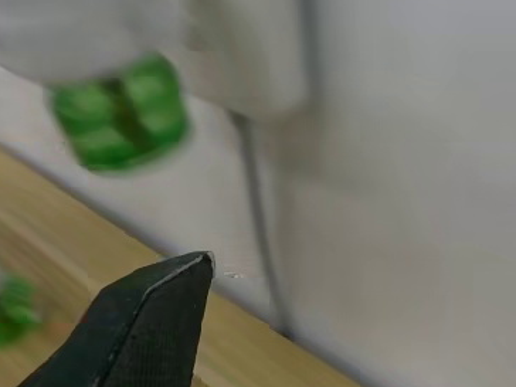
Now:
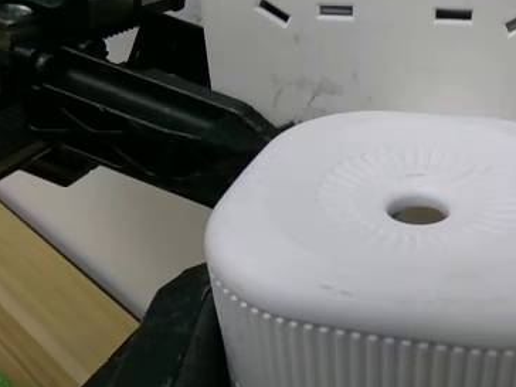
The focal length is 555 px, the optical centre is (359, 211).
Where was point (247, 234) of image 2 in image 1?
moved
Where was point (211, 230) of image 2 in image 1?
moved
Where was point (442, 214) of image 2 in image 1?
out of view
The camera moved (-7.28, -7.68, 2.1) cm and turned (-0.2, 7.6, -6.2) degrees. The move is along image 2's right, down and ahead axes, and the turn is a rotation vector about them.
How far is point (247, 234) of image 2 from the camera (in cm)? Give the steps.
Same point in image 1: it moved, so can't triangulate
Depth by eye ≈ 7.1 cm
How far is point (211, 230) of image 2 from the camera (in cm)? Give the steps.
Same point in image 1: it moved, so can't triangulate
Depth by eye ≈ 7.3 cm
